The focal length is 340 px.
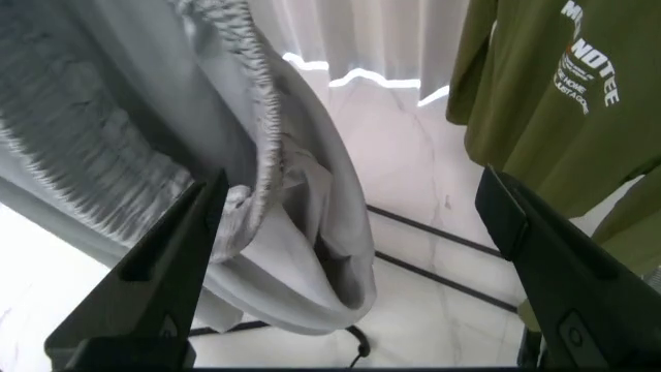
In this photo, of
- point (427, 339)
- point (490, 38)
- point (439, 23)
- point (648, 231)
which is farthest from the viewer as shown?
point (439, 23)

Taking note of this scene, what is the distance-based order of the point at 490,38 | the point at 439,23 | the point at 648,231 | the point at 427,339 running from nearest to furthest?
the point at 648,231 → the point at 490,38 → the point at 427,339 → the point at 439,23

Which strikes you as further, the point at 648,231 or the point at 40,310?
the point at 40,310

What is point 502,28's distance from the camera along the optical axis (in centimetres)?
48.0

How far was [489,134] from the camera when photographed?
60.6 cm

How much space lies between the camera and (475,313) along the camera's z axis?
0.943 metres

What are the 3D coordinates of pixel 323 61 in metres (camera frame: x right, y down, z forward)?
(-0.017, -0.578, 1.566)

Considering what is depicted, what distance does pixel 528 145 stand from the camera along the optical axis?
0.499 metres

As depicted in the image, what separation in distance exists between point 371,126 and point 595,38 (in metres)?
1.042

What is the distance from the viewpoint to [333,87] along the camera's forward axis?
1.538 m

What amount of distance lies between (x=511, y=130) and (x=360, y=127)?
85.0 cm

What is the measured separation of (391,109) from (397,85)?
0.136 metres

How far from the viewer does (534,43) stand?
0.431m

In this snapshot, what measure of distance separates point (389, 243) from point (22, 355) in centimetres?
126.9

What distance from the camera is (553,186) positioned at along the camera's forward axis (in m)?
0.467

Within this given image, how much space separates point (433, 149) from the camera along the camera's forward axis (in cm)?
125.9

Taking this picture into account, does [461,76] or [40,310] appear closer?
[461,76]

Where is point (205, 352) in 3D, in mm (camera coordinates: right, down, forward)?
(-374, 514, 1012)

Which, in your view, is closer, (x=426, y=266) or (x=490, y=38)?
(x=490, y=38)

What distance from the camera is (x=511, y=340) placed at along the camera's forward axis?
2.932 ft

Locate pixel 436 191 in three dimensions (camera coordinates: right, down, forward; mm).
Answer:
(379, 24, 1162)

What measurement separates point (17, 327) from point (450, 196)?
1.572m

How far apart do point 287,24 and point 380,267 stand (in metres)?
1.144
